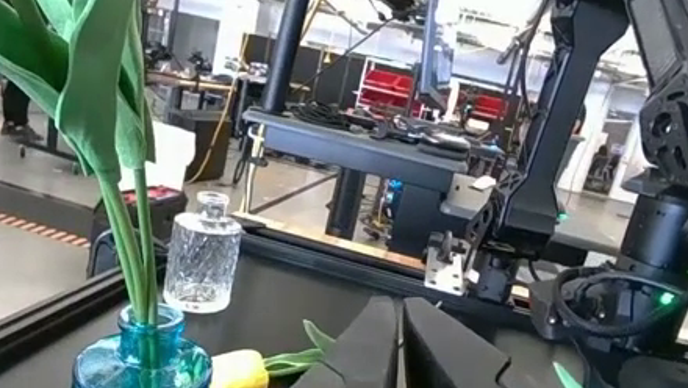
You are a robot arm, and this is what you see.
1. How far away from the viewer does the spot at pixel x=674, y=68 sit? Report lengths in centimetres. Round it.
38 centimetres
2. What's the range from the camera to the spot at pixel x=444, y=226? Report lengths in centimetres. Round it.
101 centimetres
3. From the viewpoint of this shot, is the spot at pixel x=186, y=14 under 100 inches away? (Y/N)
N
